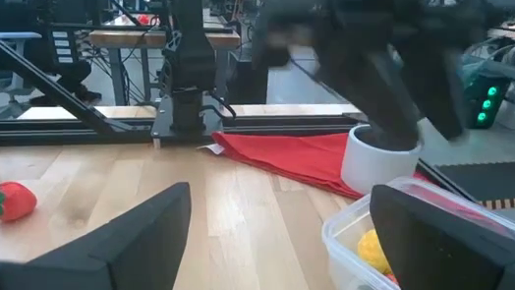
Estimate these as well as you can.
Approach-axis distance from fingertips to the red strawberry seen at (10, 201), please. In millimetres, please. Digits only. 219
Figure out whether the red strawberry seen at (10, 201) lies left or right of the hand. left
